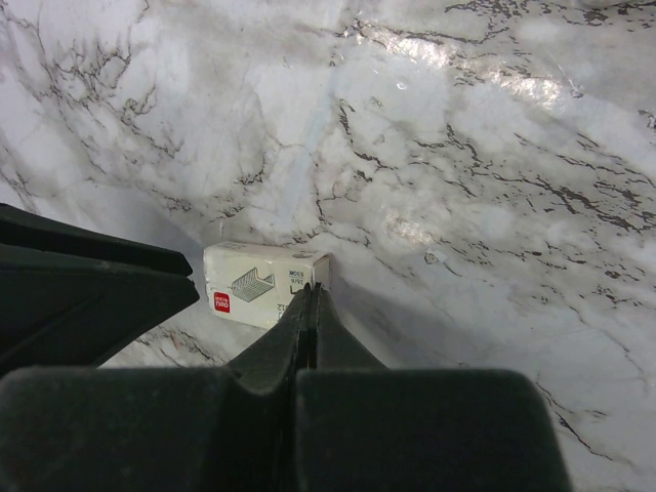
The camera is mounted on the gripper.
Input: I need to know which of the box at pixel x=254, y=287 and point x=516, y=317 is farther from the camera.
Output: That's the box at pixel x=254, y=287.
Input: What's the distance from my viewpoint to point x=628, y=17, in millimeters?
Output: 97 mm from the camera.
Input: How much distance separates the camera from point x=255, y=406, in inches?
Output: The depth is 1.7 in.
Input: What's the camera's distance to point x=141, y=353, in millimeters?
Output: I'd say 252 mm.
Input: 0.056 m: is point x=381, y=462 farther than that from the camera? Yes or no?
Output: no
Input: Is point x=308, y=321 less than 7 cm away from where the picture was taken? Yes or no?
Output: no
